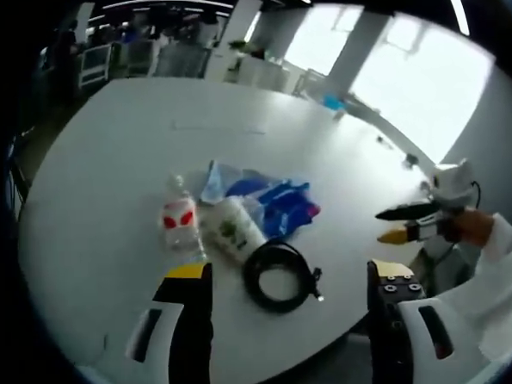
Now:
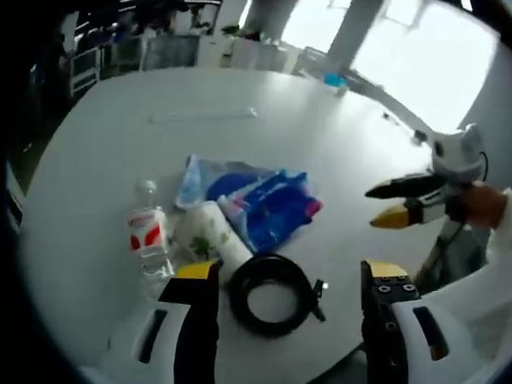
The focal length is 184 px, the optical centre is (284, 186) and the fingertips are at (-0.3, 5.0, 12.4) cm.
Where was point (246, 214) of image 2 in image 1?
[263, 210]
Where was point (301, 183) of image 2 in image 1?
[304, 191]
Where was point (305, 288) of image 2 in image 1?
[306, 274]
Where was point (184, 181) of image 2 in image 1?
[209, 181]
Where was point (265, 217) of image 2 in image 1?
[275, 214]
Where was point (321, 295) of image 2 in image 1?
[318, 279]
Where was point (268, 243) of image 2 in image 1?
[277, 234]
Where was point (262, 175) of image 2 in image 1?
[272, 182]
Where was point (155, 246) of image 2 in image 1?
[189, 226]
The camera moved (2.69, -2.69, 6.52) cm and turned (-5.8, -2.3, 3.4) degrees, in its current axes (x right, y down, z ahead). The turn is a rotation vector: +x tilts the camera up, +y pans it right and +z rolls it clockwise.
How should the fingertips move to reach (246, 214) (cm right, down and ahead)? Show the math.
Same point in image 1: (263, 210)
Lens distortion: small
Without the rotation = (263, 210) rotated by (5.8, 2.3, -3.4) degrees = (271, 192)
Shift in x = 271 - 246 = 25 px
Pixels from centre = 271 - 284 = -13 px
Depth = (focal length * move right - pixels from centre * move ahead) / shift = (184 * 2.69 - (-13) * 6.52) / 25 = (494.96 - (-84.76)) / 25 = 579.72 / 25 = 23.2 cm
Right of the camera ≈ -5.0 cm
Down from the camera ≈ 3.6 cm
Offset = (right, down, depth) - fingertips = (-5.0, 3.6, 23.2) - (-0.3, 5.0, 12.4) = (-4.7, -1.4, 10.8) cm
Between the fingers? no
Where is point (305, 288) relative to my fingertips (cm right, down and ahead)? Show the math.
Same point in image 1: (306, 274)
Lens distortion: too large to triangulate
Depth by eye ≈ 21.6 cm
Right of the camera ≈ 2.8 cm
Down from the camera ≈ 13.6 cm
Offset = (right, down, depth) - fingertips = (2.8, 13.6, 21.6) - (-0.3, 5.0, 12.4) = (3.1, 8.6, 9.2) cm
Between the fingers? no
